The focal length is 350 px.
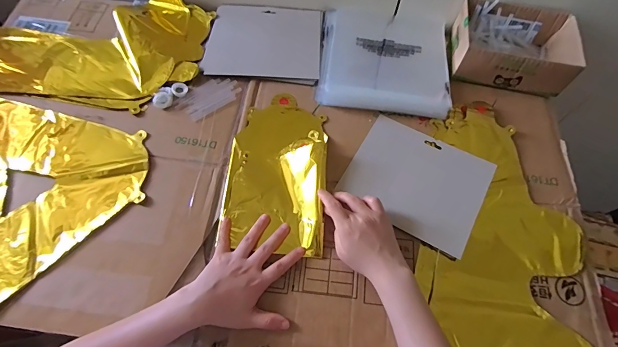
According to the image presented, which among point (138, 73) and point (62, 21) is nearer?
point (138, 73)

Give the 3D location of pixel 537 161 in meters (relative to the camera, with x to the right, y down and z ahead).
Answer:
(0.355, -0.019, 0.539)

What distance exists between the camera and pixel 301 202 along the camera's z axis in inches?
19.19

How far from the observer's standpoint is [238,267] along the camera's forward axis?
0.44m

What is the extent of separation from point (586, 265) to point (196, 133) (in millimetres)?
593

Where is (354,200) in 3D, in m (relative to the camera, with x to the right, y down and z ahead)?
(0.062, 0.036, 0.465)

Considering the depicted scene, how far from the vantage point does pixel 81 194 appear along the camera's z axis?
1.614 feet

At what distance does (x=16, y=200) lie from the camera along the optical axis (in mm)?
484

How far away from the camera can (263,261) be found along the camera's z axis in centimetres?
45.3

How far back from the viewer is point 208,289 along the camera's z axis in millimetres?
406

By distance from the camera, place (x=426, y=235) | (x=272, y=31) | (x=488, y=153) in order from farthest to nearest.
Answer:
(x=272, y=31) → (x=488, y=153) → (x=426, y=235)

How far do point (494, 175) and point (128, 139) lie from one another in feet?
1.82

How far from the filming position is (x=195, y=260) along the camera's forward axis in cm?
46.2

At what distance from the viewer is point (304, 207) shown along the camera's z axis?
484 mm

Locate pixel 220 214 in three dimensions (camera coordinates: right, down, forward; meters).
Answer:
(-0.125, 0.058, 0.490)

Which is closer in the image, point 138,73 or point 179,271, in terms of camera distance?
point 179,271

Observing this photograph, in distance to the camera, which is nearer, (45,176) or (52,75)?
(45,176)

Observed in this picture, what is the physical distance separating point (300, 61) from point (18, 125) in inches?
18.28

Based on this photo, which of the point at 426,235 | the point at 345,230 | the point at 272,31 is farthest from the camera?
the point at 272,31

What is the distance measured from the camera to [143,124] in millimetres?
551

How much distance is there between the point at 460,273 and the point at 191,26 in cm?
61.6

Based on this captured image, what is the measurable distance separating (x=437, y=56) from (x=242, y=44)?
13.69 inches

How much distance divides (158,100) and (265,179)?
22.2cm
